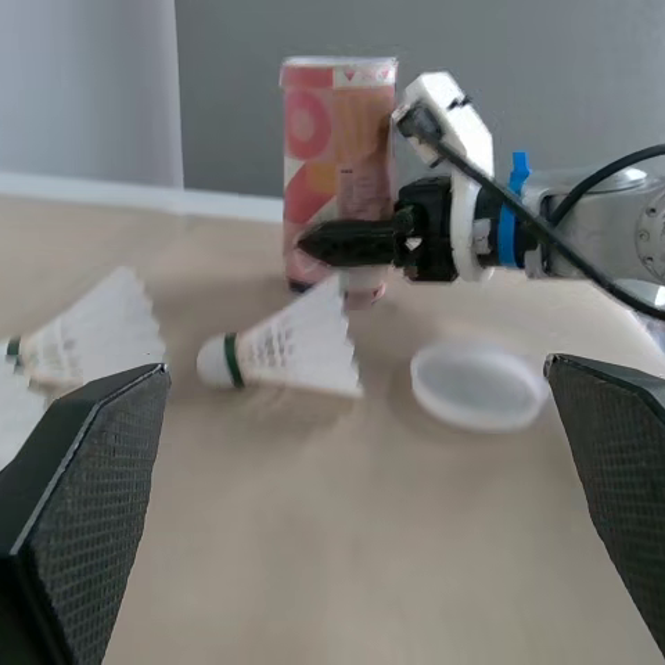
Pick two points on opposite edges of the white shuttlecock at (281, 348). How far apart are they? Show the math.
True size ≈ 7.8 cm
Edge pixels: (196, 364), (346, 336)
Apparent size = √((346 − 196)² + (364 − 336)²) = 153 px
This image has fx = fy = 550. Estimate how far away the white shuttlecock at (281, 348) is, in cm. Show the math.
Distance from the camera = focal length × true size ÷ apparent size = 550 × 7.8 ÷ 153 = 28.0 cm
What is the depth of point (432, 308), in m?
0.381
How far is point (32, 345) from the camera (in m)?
0.260
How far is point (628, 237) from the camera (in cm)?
27.7
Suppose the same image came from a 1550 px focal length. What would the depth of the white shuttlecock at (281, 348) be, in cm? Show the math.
Distance from the camera = focal length × true size ÷ apparent size = 1550 × 7.8 ÷ 153 = 79.0 cm
